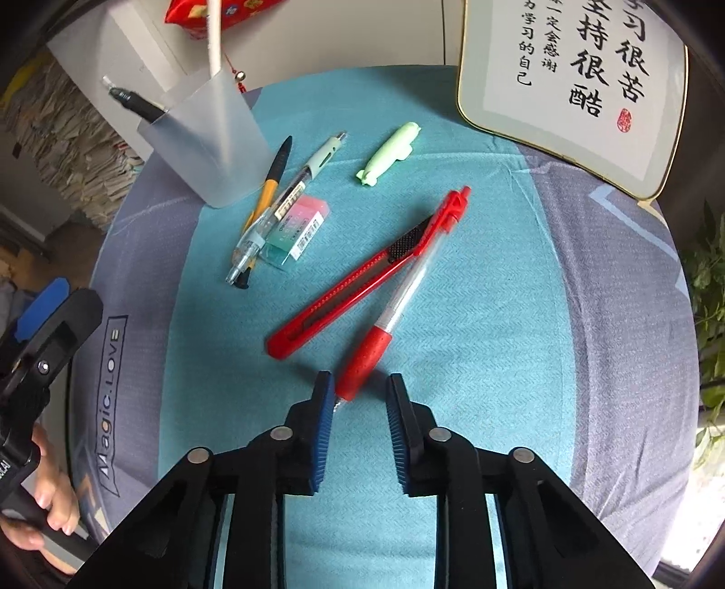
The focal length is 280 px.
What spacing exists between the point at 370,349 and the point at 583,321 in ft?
0.398

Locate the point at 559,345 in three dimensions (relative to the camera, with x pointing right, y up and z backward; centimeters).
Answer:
(10.5, -1.9, -11.9)

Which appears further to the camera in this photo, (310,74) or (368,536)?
(310,74)

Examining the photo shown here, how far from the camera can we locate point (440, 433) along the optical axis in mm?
77

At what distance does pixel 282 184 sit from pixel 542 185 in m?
0.184

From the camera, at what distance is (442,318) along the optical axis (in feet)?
0.445

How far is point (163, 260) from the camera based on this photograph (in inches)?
7.31

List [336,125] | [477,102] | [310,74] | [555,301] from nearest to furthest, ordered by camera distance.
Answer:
[555,301]
[477,102]
[336,125]
[310,74]

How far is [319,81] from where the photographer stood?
0.771 feet

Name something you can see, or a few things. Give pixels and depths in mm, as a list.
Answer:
- red utility knife [344, 294]: 144 mm
- frosted pen cup [209, 144]: 134 mm
- red pen [398, 308]: 136 mm

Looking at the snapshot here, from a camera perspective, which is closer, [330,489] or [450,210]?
[330,489]

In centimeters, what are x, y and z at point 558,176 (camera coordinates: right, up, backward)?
(14.3, 9.6, -14.7)

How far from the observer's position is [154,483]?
12.7 cm

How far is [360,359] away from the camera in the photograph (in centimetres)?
12.9

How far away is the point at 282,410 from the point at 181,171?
6.74 inches

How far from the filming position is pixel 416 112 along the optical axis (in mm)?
188

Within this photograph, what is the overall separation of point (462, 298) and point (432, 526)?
118 mm

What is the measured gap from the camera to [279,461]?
0.068 meters
